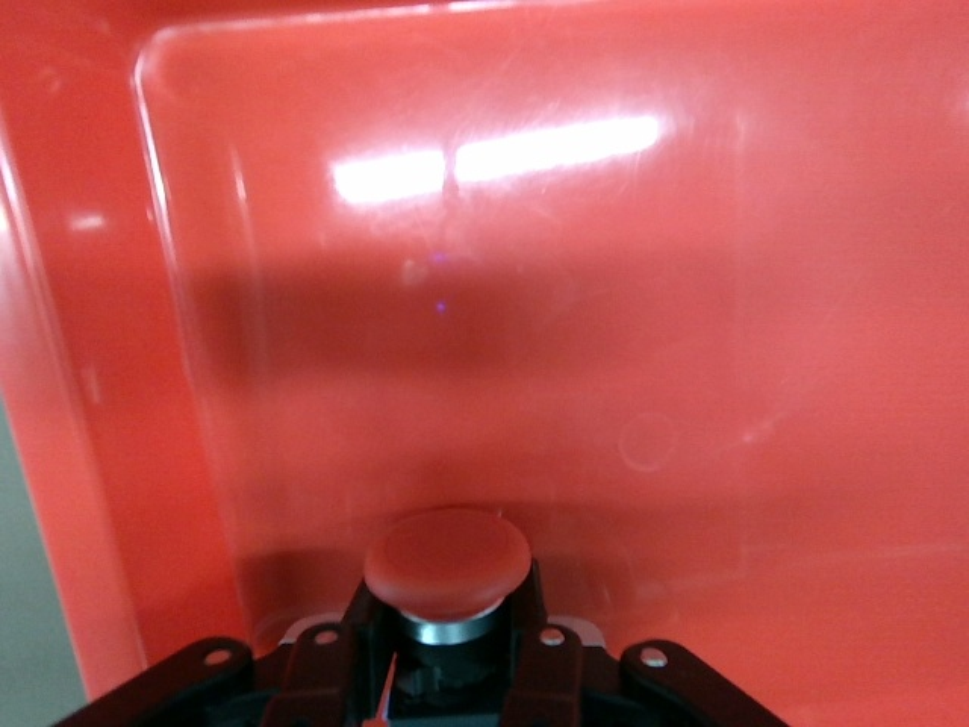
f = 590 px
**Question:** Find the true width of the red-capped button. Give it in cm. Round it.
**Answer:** 4 cm

